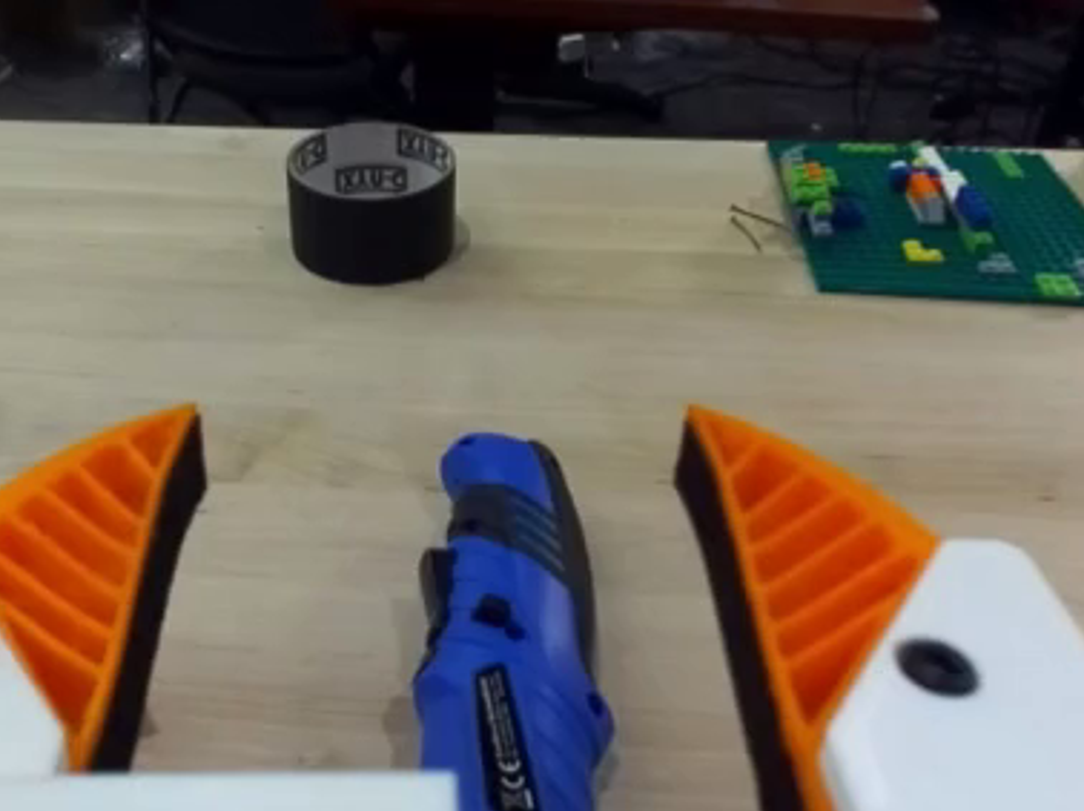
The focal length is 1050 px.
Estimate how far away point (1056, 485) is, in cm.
40.7
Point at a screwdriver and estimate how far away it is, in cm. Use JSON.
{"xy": [506, 680], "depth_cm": 28.6}
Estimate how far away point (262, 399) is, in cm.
44.7
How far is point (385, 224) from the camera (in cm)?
49.7
